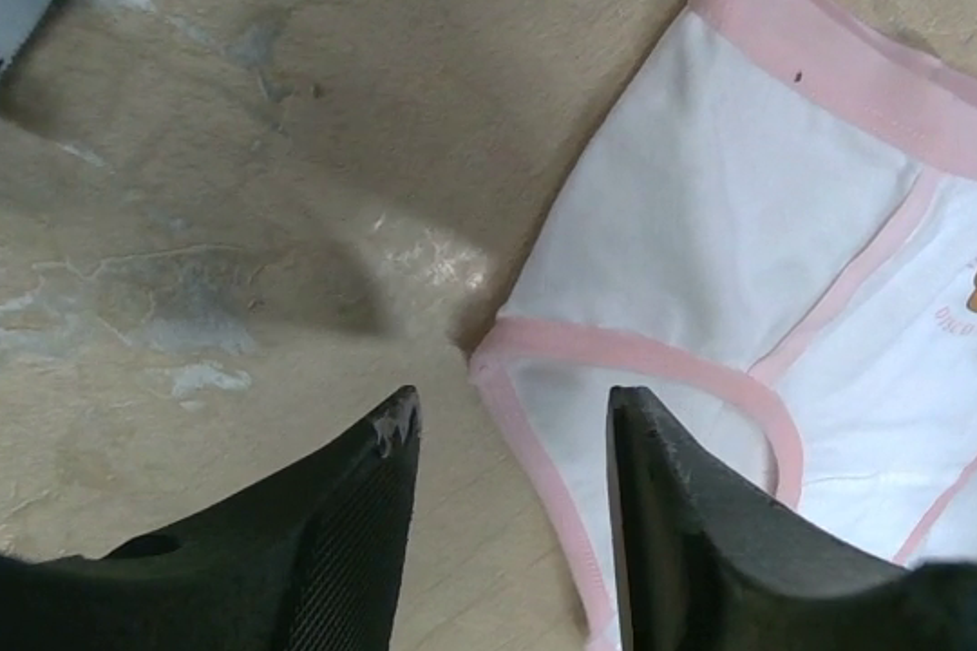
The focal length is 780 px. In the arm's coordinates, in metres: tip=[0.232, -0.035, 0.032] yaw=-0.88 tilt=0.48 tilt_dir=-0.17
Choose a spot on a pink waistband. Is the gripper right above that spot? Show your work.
Pink waistband: at (939, 114)
Where the gripper would land: (491, 331)
Offset right in the image ≈ 0.109 m
Offset up in the image ≈ 0.037 m
Image right, in the arm's axes = (cos(yaw), sin(yaw)) = (cos(-0.88), sin(-0.88)) = (0.637, -0.771)
Image up, in the arm's axes = (-sin(yaw), cos(yaw)) = (0.771, 0.637)
Move = offset right * image right + offset up * image up = 0.109 * (0.637, -0.771) + 0.037 * (0.771, 0.637) = (0.098, -0.060) m
Target = tip + move = (0.232, -0.035) + (0.098, -0.060) = (0.330, -0.095) m
Length of the move = sqrt(0.098^2 + (-0.060)^2) = 0.115 m
Lined up (within 0.02 m)? 0.115 >= 0.02, so no
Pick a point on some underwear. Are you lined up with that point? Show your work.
Underwear: at (934, 301)
Where the gripper would land: (491, 331)
Offset right in the image ≈ 0.124 m
Offset up in the image ≈ -0.018 m (measured parallel to the ground, though from here the point appears above the landing spot)
Image right, in the arm's axes = (cos(yaw), sin(yaw)) = (cos(-0.88), sin(-0.88)) = (0.637, -0.771)
Image up, in the arm's axes = (-sin(yaw), cos(yaw)) = (0.771, 0.637)
Move = offset right * image right + offset up * image up = 0.124 * (0.637, -0.771) + (-0.018) * (0.771, 0.637) = (0.065, -0.107) m
Target = tip + move = (0.232, -0.035) + (0.065, -0.107) = (0.297, -0.142) m
Length of the move = sqrt(0.065^2 + (-0.107)^2) = 0.125 m
Lined up (within 0.02 m)? 0.125 >= 0.02, so no
